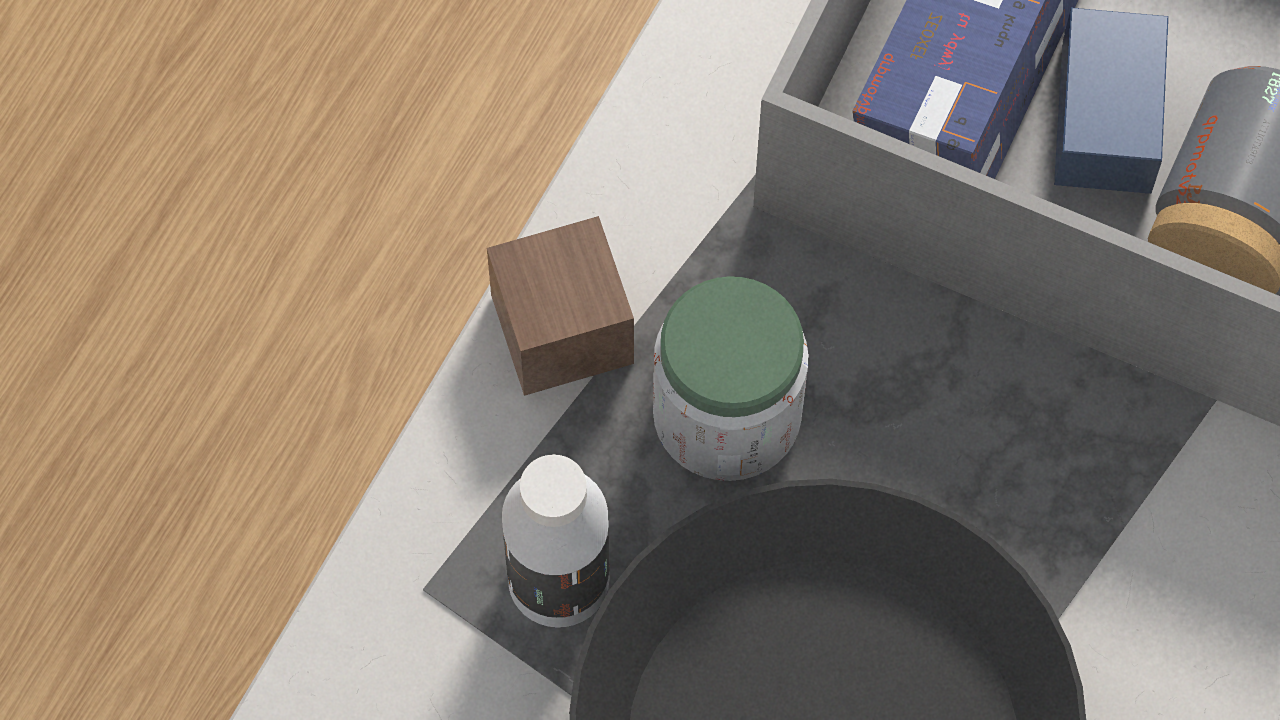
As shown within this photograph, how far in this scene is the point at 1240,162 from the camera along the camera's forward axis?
1675 millimetres

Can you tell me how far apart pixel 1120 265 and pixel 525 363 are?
0.949 ft

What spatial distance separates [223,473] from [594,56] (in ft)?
1.46

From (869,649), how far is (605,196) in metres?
0.27

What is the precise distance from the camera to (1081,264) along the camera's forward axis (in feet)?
5.39

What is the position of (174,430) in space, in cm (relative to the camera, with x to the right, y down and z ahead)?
(-34.8, 5.3, 258.4)

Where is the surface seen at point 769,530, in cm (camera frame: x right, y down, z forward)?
(6.2, 8.2, 165.8)

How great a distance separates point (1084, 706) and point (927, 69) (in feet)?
1.06

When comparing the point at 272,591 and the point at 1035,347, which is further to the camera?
the point at 272,591

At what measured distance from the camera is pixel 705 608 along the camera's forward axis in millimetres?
1663

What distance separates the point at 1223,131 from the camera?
1.69 meters

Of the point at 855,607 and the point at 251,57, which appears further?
the point at 251,57

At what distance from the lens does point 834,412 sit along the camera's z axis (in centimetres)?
170.7

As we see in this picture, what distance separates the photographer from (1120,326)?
1.69 meters

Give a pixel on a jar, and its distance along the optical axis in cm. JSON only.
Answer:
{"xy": [1228, 181], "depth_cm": 167.1}

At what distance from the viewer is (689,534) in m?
1.64

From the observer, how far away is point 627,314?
5.462ft
